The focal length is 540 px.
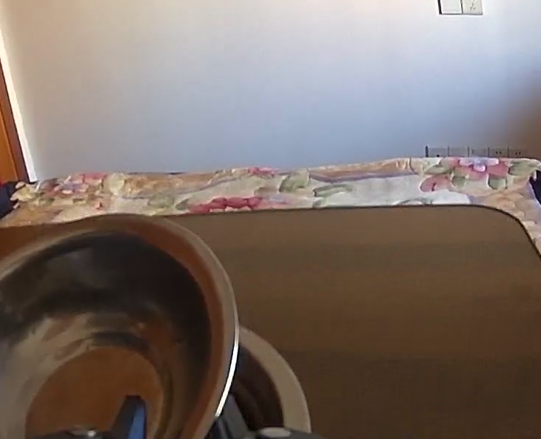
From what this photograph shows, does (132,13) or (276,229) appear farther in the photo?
(132,13)

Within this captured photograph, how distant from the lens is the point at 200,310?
0.149 m

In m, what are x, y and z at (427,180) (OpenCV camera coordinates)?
(0.385, -0.099, 1.304)

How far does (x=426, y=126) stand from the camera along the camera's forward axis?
208.8 cm

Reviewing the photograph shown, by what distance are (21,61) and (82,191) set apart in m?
1.195

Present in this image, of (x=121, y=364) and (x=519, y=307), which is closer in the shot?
(x=121, y=364)

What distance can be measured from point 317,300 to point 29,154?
2.394 metres

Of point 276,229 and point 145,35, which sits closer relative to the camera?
point 276,229

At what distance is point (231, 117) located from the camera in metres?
2.209

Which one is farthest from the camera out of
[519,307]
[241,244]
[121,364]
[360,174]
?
[360,174]

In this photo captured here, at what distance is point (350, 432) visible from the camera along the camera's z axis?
23.8 centimetres

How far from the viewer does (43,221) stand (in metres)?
1.260

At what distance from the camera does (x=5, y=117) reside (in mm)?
2264

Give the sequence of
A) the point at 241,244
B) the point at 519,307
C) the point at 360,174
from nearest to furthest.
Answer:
the point at 519,307 < the point at 241,244 < the point at 360,174

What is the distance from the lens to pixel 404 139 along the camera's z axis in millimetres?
2123

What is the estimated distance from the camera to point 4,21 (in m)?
2.174

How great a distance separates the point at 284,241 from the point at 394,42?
5.808 feet

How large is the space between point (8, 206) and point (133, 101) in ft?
3.347

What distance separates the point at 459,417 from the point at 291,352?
0.336ft

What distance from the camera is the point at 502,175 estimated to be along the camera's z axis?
1264 mm

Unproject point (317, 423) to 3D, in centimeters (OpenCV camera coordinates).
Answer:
(2.4, 9.5, 24.6)

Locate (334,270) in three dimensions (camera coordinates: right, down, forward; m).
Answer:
(0.045, 0.035, 0.382)

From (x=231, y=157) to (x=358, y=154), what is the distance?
0.523 meters
